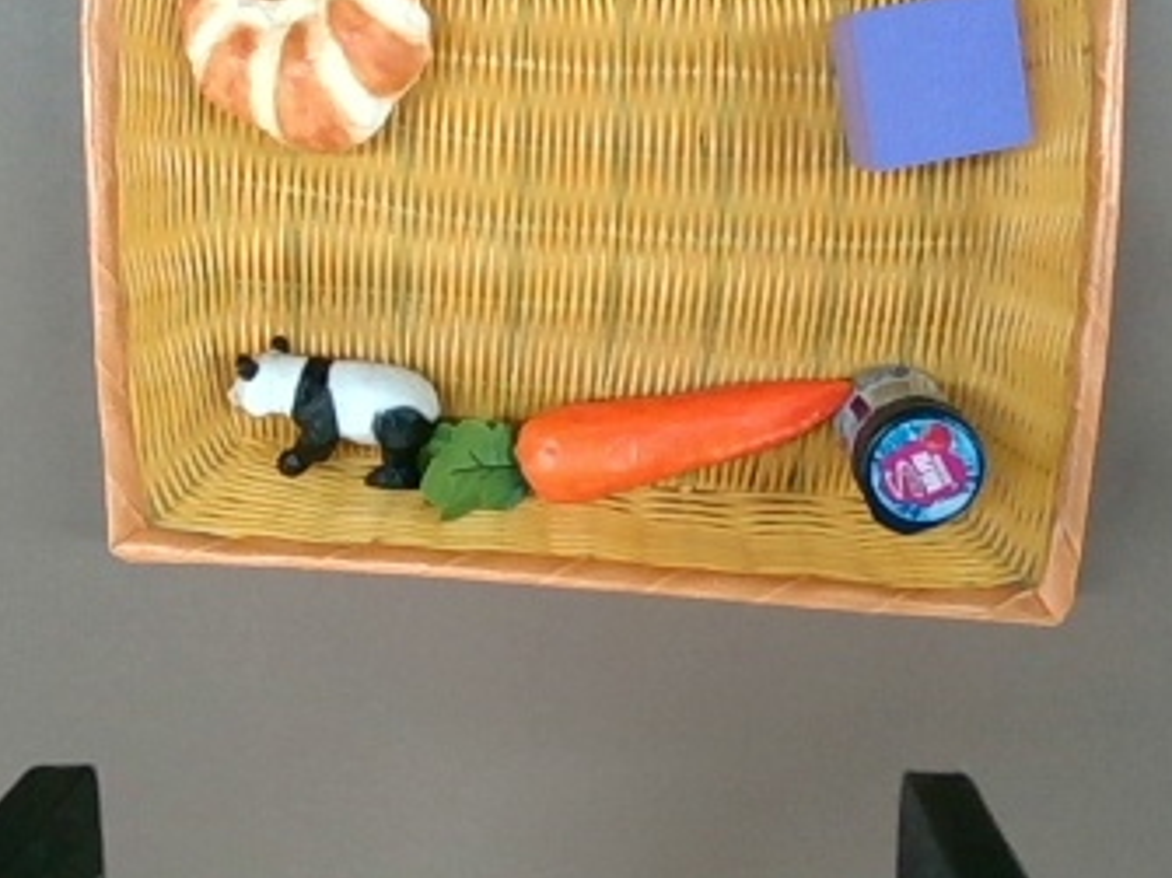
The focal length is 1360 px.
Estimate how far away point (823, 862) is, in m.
0.633
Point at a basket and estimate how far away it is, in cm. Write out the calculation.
Pixel: (617, 201)
Edges: (91, 199), (1110, 259)
Size in the image = √((1110 - 91)² + (259 - 199)²) = 1021 px
Physical size ≈ 39.8 cm
Depth = focal length × physical size / size in the image = 1360 × 39.8 / 1021 = 53.0 cm
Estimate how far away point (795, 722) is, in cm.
62.2
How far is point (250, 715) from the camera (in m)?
0.632
